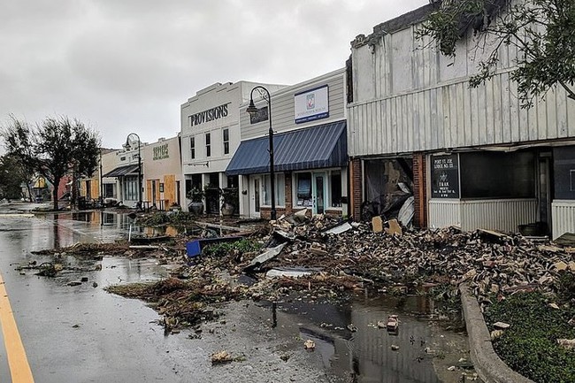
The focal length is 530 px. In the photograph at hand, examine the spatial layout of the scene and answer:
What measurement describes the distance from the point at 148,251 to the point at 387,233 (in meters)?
7.54

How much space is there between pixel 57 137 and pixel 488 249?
4713 centimetres

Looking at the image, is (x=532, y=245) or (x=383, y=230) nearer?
(x=532, y=245)

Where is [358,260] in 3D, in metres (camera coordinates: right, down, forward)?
(1.69, 1.64, 12.49)

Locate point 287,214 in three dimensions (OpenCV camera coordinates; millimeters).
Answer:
(20, 1058, 24172)

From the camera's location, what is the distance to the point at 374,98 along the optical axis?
61.4ft

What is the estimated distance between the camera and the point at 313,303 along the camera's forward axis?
865cm

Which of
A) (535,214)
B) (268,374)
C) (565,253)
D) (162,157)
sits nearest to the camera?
(268,374)

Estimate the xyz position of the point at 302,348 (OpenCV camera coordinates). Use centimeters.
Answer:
(17, 186, 624)

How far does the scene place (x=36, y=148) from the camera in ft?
165

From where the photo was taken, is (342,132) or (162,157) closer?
(342,132)

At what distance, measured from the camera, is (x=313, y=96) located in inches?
904

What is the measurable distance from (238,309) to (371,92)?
40.8 feet

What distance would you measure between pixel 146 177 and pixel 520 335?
1785 inches

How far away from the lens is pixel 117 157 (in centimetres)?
5972

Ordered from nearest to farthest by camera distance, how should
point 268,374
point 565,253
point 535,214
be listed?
point 268,374, point 565,253, point 535,214

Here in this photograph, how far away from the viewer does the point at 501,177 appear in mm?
16094

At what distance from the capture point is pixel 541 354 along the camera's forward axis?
5047mm

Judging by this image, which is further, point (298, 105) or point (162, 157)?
point (162, 157)

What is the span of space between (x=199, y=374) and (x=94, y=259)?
10.9 m

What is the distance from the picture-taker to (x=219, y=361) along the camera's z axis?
575 cm

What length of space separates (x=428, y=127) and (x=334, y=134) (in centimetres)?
498

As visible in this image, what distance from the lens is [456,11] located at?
7707 millimetres
